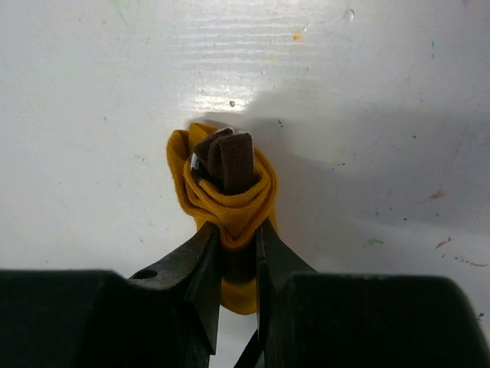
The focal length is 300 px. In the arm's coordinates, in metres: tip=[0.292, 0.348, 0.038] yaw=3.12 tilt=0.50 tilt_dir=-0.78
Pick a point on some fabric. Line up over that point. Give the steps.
Fabric: pixel (239, 214)
Spot straight below the gripper: (259, 193)
Error right in the image ≈ 0.009 m, after correcting for the viewing angle (in raw pixels, the point is left of the landing spot)
Error up in the image ≈ 0.019 m, after correcting for the viewing angle (in raw pixels, the point is below the landing spot)
Image right, in the arm's axes = (cos(yaw), sin(yaw)) = (cos(3.12), sin(3.12)) = (-1.000, 0.022)
Image up, in the arm's axes = (-sin(yaw), cos(yaw)) = (-0.022, -1.000)
Move = error right × image right + error up × image up = 0.009 × (-1.000, 0.022) + 0.019 × (-0.022, -1.000) = (-0.009, -0.019) m
New position = tip + move = (0.292, 0.348) + (-0.009, -0.019) = (0.283, 0.329) m
Distance to move = √((-0.009)² + (-0.019)²) = 0.021 m
Lined up to begin with (within 0.02 m)? 0.021 ≥ 0.02, so no
